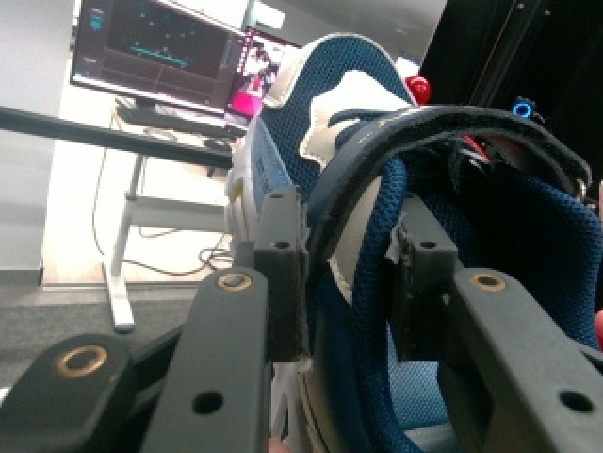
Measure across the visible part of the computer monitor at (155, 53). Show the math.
Physical size ≈ 58.9 cm
Opposite edges: (75, 40), (235, 66)
Size in pixels = sqrt((235 - 75)^2 + (66 - 40)^2) = 162 px
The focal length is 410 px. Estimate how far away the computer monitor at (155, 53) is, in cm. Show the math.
Distance from the camera = focal length * physical size / size in pixels = 410 * 58.9 / 162 = 149.1 cm
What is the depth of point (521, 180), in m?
0.104
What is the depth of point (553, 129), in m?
1.433
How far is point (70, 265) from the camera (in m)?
1.754
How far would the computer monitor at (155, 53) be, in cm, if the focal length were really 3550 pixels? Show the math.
Distance from the camera = focal length * physical size / size in pixels = 3550 * 58.9 / 162 = 1290.7 cm
